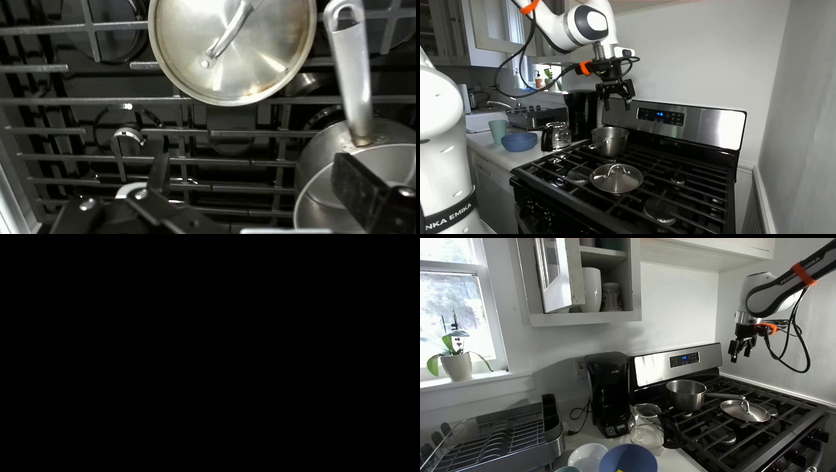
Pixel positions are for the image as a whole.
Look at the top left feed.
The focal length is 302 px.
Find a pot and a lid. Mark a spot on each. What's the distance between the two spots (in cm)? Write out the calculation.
Pot: at (324, 150), depth ≈ 34.2 cm
Lid: at (259, 55), depth ≈ 37.0 cm
Gap across the image ≈ 13.3 cm
Depth gap = 37.0 - 34.2 = 2.8 cm
Straight-line distance = sqrt(gap across the image^2 + depth gap^2) = sqrt(13.3^2 + 2.8^2) = 13.6 cm
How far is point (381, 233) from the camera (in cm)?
8.6
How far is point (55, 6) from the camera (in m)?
0.417
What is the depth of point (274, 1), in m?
0.340
